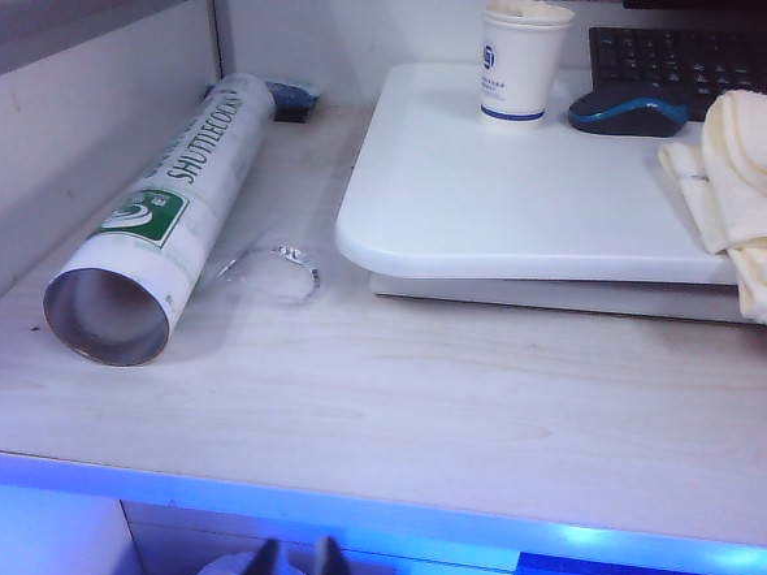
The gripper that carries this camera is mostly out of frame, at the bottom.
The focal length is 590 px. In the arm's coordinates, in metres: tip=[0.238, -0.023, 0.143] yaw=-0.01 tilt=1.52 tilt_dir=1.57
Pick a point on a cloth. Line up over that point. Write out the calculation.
Cloth: at (719, 176)
Where the gripper would land: below the picture
Error right in the picture ≈ 0.228 m
Error up in the picture ≈ 0.302 m
Picture right, in the arm's axes = (cos(yaw), sin(yaw)) = (cos(-0.01), sin(-0.01)) = (1.000, -0.010)
Picture up, in the arm's axes = (-sin(yaw), cos(yaw)) = (0.010, 1.000)
Move = error right × picture right + error up × picture up = 0.228 × (1.000, -0.010) + 0.302 × (0.010, 1.000) = (0.231, 0.300) m
Goal = tip + move = (0.238, -0.023) + (0.231, 0.300) = (0.469, 0.277) m
Length of the move = √(0.231² + 0.300²) = 0.379 m
Lined up before the move (within 0.02 m)? 0.379 ≥ 0.02, so no
